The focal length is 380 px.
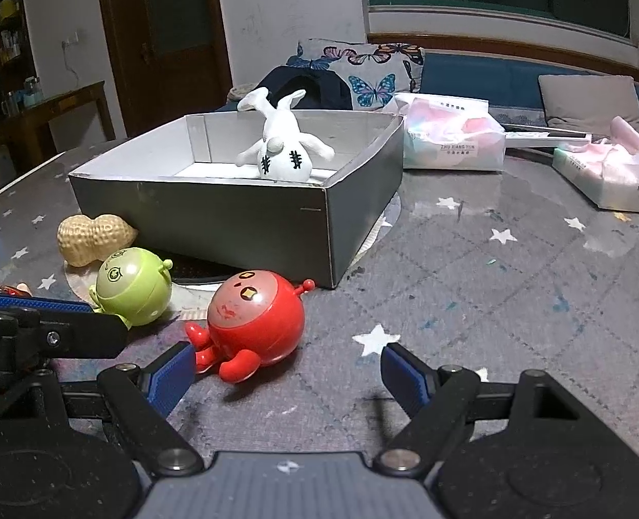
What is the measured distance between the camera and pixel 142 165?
403mm

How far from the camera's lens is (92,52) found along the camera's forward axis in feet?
6.536

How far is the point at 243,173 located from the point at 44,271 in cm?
24.6

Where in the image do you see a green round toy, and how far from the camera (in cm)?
(134, 285), 20.0 cm

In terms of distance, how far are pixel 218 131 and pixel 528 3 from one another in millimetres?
2743

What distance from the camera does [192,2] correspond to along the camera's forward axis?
194.0 cm

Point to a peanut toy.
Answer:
[93,237]

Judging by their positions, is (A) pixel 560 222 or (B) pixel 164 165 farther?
(B) pixel 164 165

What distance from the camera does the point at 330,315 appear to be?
0.750 feet

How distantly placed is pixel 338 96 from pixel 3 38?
3.196m

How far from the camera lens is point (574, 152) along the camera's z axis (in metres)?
0.361

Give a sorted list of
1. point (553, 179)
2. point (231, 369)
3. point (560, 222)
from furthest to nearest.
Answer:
point (553, 179) > point (560, 222) > point (231, 369)

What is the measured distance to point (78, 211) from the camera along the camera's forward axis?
0.410m

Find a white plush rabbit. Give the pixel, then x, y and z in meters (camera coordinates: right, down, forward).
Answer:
(283, 147), at (-0.032, -0.103, 0.338)

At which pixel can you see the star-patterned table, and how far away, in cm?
[517,291], 22.9 cm

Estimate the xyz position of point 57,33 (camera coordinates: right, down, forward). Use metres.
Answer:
(-1.870, -1.667, 1.907)

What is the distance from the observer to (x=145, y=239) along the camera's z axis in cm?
30.3

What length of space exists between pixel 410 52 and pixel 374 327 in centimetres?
170.2

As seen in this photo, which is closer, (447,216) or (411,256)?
(411,256)

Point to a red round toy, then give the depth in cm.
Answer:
[254, 318], 16.8 cm

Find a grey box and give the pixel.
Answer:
(236, 219)

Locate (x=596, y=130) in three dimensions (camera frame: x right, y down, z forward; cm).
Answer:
(136.6, -61.2, 141.1)

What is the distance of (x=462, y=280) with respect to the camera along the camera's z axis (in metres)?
0.244
